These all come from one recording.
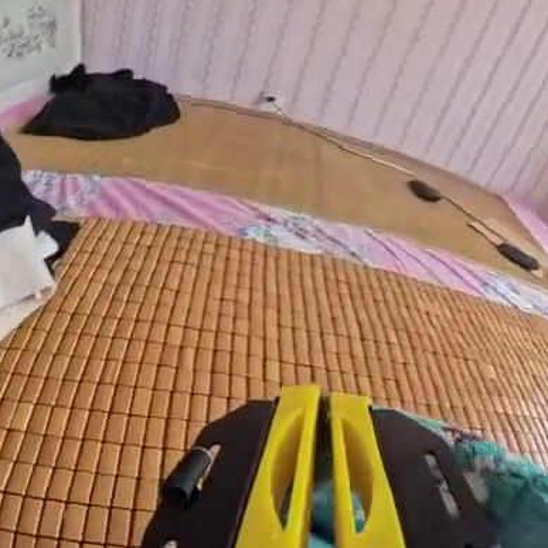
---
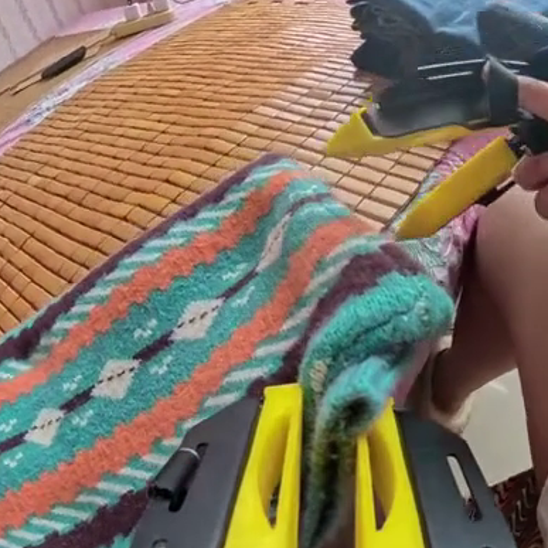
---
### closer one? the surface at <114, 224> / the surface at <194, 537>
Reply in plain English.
For the surface at <114, 224> versus the surface at <194, 537>, closer to the camera is the surface at <194, 537>.

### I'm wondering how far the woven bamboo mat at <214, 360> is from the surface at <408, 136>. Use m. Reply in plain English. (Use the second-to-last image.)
The direct distance between the surface at <408, 136> and the woven bamboo mat at <214, 360> works out to 1.49 m.

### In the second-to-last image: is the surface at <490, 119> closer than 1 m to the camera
No.

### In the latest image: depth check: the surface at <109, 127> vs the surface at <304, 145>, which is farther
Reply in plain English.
In terms of distance to the camera, between the surface at <109, 127> and the surface at <304, 145> the larger belongs to the surface at <109, 127>.

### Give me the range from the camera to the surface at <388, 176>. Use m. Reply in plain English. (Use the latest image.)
The surface at <388, 176> sits 0.46 m from the camera.

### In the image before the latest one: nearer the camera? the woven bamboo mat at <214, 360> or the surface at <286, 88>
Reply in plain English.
Weighing the woven bamboo mat at <214, 360> against the surface at <286, 88> for camera distance, the nearer is the woven bamboo mat at <214, 360>.

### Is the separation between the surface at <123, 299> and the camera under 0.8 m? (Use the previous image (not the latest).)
Yes.

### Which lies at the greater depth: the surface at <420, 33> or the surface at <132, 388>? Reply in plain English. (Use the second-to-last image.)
Ranking the surface at <420, 33> and the surface at <132, 388> by depth, the farther comes out as the surface at <420, 33>.

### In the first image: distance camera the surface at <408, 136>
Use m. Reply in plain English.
The surface at <408, 136> appears at a camera distance of 1.67 m.

